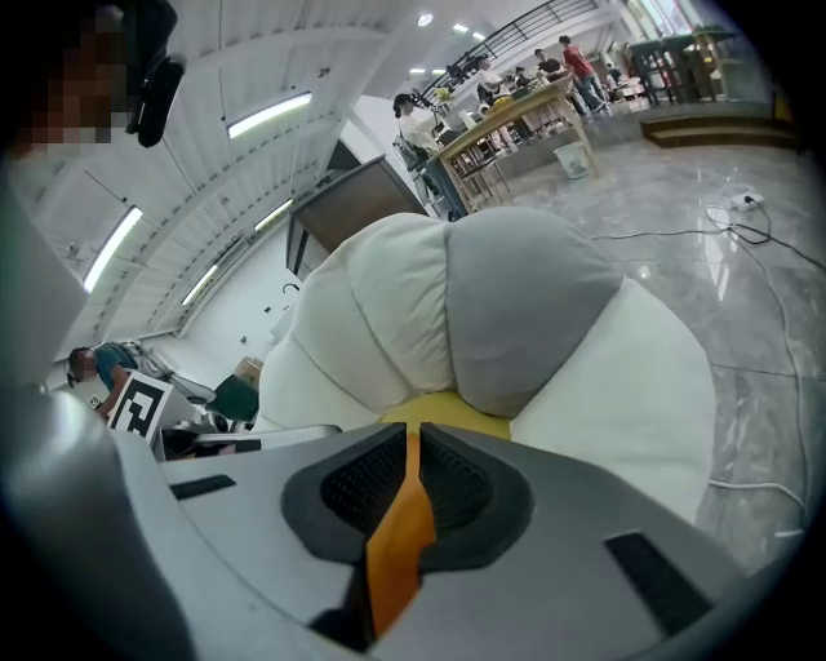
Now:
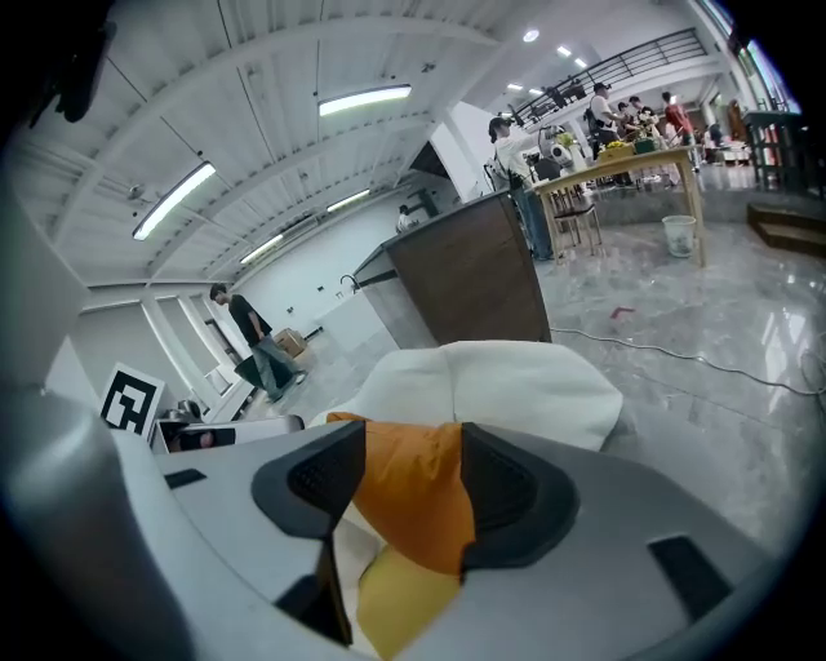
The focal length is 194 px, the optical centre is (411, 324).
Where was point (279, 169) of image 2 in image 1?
[200, 199]
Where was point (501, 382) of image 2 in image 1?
[367, 248]
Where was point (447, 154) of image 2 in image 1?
[358, 148]
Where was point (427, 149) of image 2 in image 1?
[339, 147]
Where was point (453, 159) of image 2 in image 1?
[365, 151]
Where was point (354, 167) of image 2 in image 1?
[272, 180]
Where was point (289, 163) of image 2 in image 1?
[209, 190]
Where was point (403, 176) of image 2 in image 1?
[322, 178]
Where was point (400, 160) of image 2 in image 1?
[316, 164]
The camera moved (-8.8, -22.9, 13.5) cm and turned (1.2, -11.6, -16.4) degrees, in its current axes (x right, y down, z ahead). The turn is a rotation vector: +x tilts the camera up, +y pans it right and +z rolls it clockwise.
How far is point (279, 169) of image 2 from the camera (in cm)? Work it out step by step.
Same point in image 1: (200, 199)
Lens distortion: too large to triangulate
Estimated depth ≈ 206.0 cm
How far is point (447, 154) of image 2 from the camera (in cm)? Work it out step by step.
Same point in image 1: (358, 148)
Lens distortion: too large to triangulate
Estimated depth ≈ 316.0 cm
